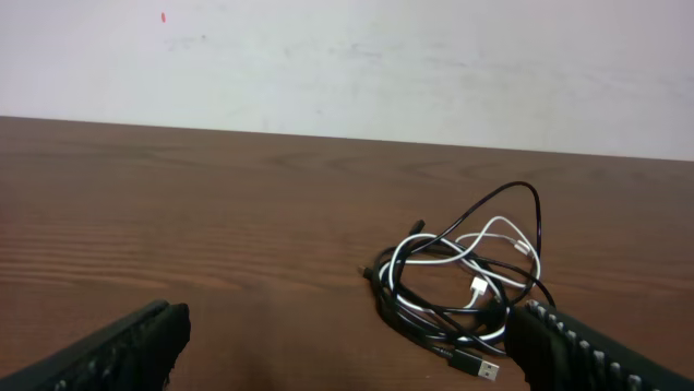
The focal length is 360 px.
Prompt: How far away does pixel (235, 345) sit from the point where this was shot?
[1] 160 mm [2] 265 mm
Response: 2

Prompt: What's the camera's distance to pixel (91, 51)?
[1] 110 mm [2] 240 mm [3] 50 mm [4] 523 mm
Response: 4

Prompt: Distance from pixel (437, 153) to pixel (235, 345)?
[1] 440 mm [2] 862 mm [3] 225 mm
Response: 1

Prompt: How long would a straight line from pixel (83, 318) to pixel (91, 51) be?
[1] 123 mm [2] 434 mm [3] 65 mm [4] 231 mm
Response: 2

Prompt: Compute the depth of pixel (83, 318) in camera coordinates.
[1] 440 mm [2] 272 mm
Response: 2

Prompt: Estimate how far from the lens pixel (274, 28) is.
[1] 2381 mm [2] 1113 mm [3] 5094 mm [4] 520 mm
Response: 4

Prompt: Nearer to camera: pixel (637, 335), or pixel (437, 153)?
[1] pixel (637, 335) [2] pixel (437, 153)
Response: 1

Prompt: what is distance between pixel (637, 335) and pixel (212, 250)
[1] 397 mm [2] 241 mm [3] 146 mm [4] 655 mm
Response: 1

